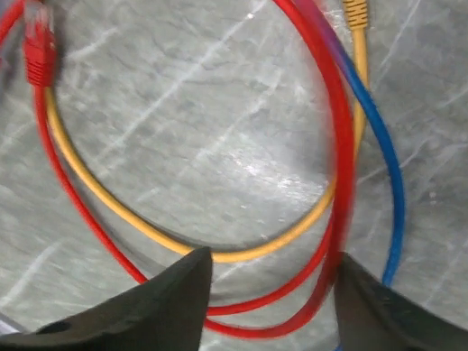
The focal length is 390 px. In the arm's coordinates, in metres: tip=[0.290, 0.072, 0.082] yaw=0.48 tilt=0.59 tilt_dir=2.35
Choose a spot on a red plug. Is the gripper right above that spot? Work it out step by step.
Red plug: pixel (40, 51)
Spot straight below the gripper: (303, 202)
Offset right in the picture ≈ -0.146 m
Offset up in the picture ≈ 0.079 m
Picture right, in the arm's axes = (cos(yaw), sin(yaw)) = (cos(0.48), sin(0.48)) = (0.887, 0.462)
Picture up, in the arm's axes = (-sin(yaw), cos(yaw)) = (-0.462, 0.887)
Move = offset right × picture right + offset up × picture up = -0.146 × (0.887, 0.462) + 0.079 × (-0.462, 0.887) = (-0.166, 0.003) m
New position = tip + move = (0.290, 0.072) + (-0.166, 0.003) = (0.124, 0.075) m
Length of the move = √((-0.166)² + 0.003²) = 0.166 m
Lined up (within 0.02 m)? 0.166 ≥ 0.02, so no
